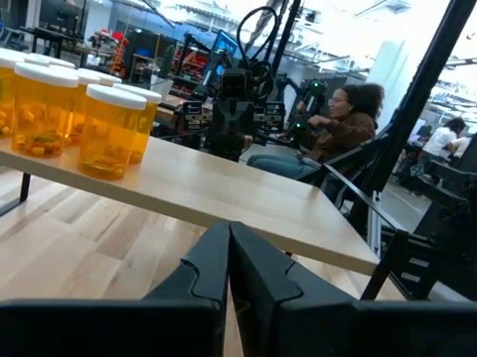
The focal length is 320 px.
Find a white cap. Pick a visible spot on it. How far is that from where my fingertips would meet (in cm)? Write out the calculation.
Where the fingertips would meet: at (233, 237), depth ~ 11.0 cm
White cap: at (107, 94), depth ~ 23.2 cm
Ahead = object depth - fingertip depth = 23.2 - 11.0 = 12.2 cm
Right of the fingertips ~ -7.9 cm
Down from the fingertips ~ -8.2 cm
Straight-line distance = sqrt(ahead**2 + right**2 + down**2) = sqrt(12.2**2 + (-7.9)**2 + (-8.2)**2) = 16.7 cm
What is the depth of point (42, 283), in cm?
32.6
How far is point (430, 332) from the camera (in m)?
0.036
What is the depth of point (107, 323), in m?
0.034
